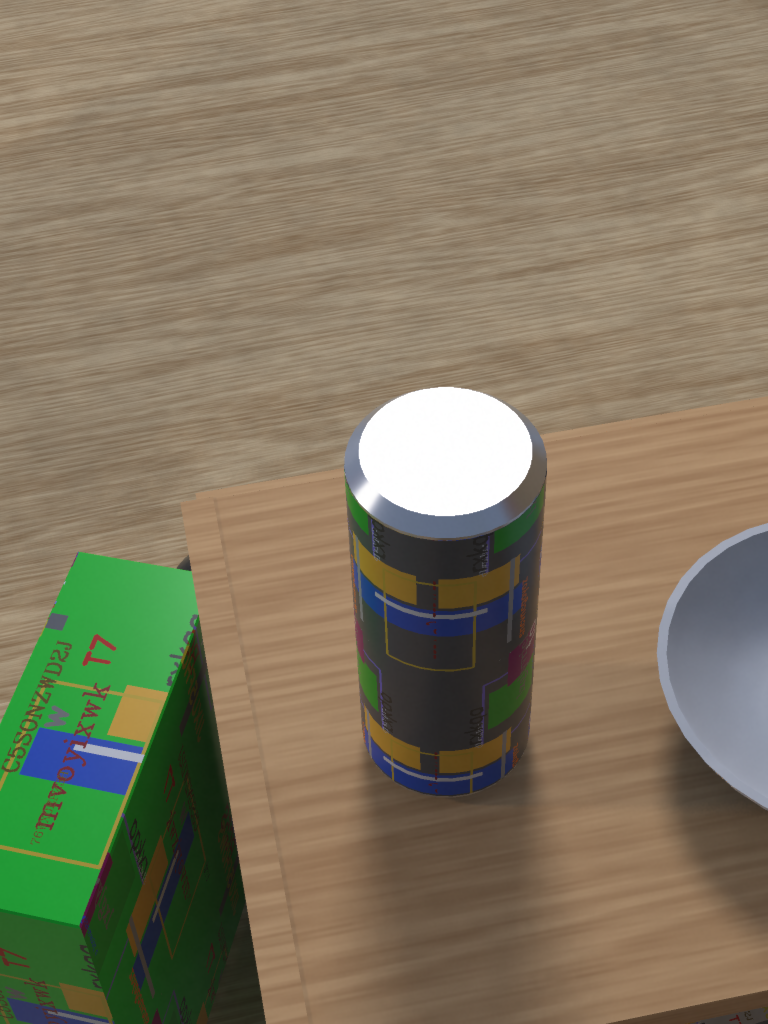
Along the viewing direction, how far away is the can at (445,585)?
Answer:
Roughly 17.5 inches
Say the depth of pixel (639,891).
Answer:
Roughly 20.0 inches
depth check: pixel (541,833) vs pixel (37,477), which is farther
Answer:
Pixel (37,477)
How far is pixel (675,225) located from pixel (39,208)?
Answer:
Roughly 31.0 inches
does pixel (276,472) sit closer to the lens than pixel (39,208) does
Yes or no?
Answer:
Yes
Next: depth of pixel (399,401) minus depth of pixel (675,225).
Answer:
Roughly -63.9 inches
